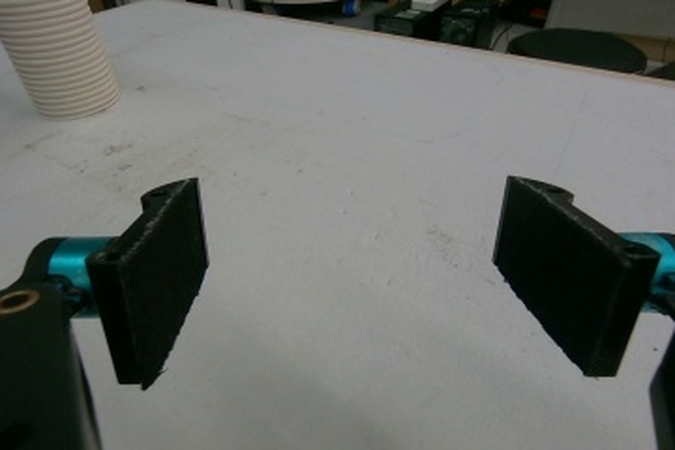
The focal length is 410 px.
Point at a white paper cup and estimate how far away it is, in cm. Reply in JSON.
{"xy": [44, 29], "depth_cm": 31.1}
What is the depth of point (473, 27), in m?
1.537
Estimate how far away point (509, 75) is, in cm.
38.1
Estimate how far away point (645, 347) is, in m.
0.170
